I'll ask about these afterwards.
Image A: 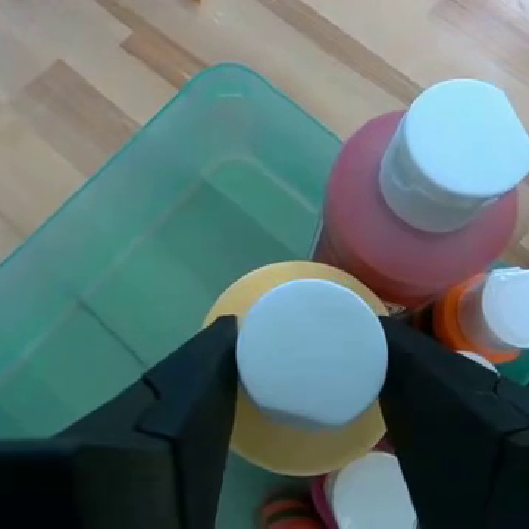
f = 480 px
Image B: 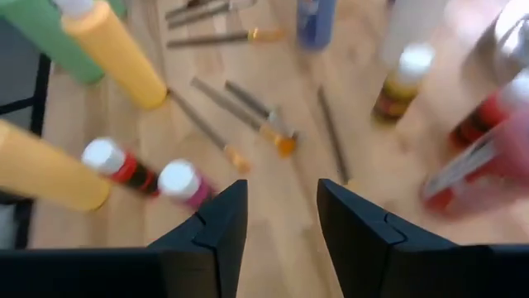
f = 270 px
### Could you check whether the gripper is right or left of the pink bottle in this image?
Right.

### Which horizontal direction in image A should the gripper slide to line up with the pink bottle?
Right.

